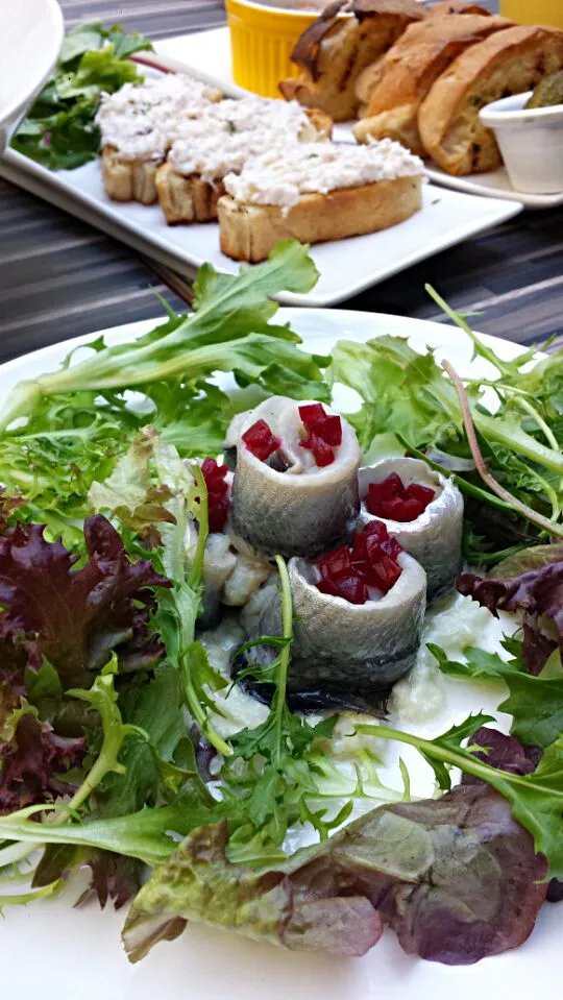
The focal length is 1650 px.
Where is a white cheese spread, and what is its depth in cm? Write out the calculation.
Location: (318, 170)
Opposite edges: (226, 185), (418, 157)
Span in pixels = √((418 - 226)² + (185 - 157)²) = 194 px
Physical span ≈ 8.1 cm
Distance from the camera = focal length · physical span / span in pixels = 1650 · 8.1 / 194 = 68.9 cm
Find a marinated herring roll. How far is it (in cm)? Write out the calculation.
Location: (350, 622)
Opposite edges: (250, 661), (425, 576)
Span in pixels = √((425 - 250)² + (661 - 576)²) = 195 px
Physical span ≈ 5.5 cm
Distance from the camera = focal length · physical span / span in pixels = 1650 · 5.5 / 195 = 46.5 cm
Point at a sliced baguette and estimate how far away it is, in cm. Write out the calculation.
Location: (316, 216)
Opposite edges: (220, 237), (420, 197)
Span in pixels = √((420 - 220)² + (237 - 197)²) = 204 px
Physical span ≈ 8.4 cm
Distance from the camera = focal length · physical span / span in pixels = 1650 · 8.4 / 204 = 67.9 cm
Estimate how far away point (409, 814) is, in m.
0.42
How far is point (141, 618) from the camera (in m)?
0.44
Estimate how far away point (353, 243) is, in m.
0.69
